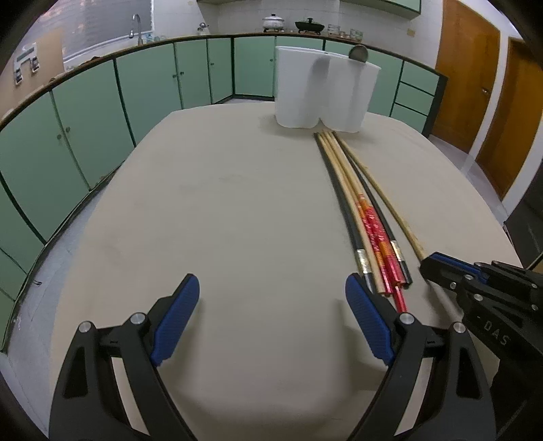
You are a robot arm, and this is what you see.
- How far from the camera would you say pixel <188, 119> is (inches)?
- Close to 12.6 inches.
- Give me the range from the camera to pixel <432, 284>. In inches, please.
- It's about 5.1 inches away.
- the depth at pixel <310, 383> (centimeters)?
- It's roughly 9.1 centimeters from the lens.
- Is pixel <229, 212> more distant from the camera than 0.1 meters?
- yes
